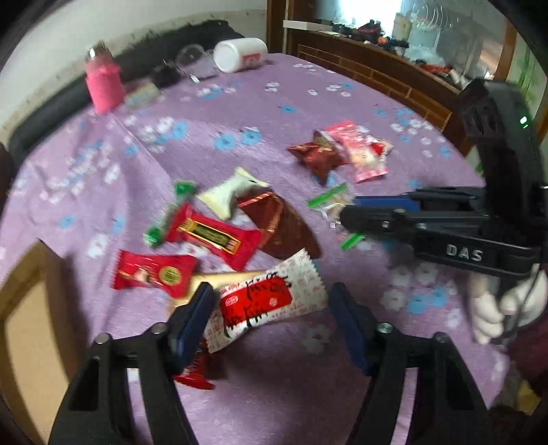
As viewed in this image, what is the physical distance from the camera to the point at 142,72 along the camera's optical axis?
0.417 m

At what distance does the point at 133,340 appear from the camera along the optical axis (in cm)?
6.4

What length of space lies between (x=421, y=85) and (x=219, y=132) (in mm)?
894

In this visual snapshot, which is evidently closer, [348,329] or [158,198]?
[348,329]

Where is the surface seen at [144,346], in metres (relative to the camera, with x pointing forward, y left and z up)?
(0.060, 0.049, -0.044)

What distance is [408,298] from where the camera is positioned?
0.139 m

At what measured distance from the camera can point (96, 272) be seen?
137 millimetres

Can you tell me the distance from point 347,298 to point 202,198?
0.135 m

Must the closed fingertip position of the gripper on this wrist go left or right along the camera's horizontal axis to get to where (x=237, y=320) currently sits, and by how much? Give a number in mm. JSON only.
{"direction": "left", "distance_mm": 19}

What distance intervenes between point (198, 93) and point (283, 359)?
41.6cm

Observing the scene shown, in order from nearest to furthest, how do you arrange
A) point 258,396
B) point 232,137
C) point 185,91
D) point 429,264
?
1. point 258,396
2. point 429,264
3. point 232,137
4. point 185,91

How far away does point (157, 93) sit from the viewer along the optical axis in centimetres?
31.9

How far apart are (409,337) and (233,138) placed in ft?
0.767

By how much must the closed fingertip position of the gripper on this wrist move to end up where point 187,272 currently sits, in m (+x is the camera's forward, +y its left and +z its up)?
(0.004, 0.058, 0.006)

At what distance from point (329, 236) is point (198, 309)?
11.8 centimetres

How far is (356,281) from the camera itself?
14.8 centimetres

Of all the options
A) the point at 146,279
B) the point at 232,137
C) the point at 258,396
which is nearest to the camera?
the point at 258,396

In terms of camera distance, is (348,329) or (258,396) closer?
(348,329)

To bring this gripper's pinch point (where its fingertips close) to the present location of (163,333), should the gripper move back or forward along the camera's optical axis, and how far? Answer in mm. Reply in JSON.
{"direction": "back", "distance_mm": 62}

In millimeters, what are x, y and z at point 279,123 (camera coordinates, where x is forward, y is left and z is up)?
(256, -10, 142)

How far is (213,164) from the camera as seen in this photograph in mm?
208

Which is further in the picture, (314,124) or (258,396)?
(314,124)

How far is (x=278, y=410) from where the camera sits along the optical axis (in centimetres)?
9.8

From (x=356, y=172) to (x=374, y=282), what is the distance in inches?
4.64

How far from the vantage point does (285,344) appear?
123mm

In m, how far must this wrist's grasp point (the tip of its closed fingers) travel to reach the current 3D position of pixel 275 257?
0.023

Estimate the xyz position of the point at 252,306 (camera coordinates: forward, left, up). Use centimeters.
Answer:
(11.2, 1.1, -4.3)
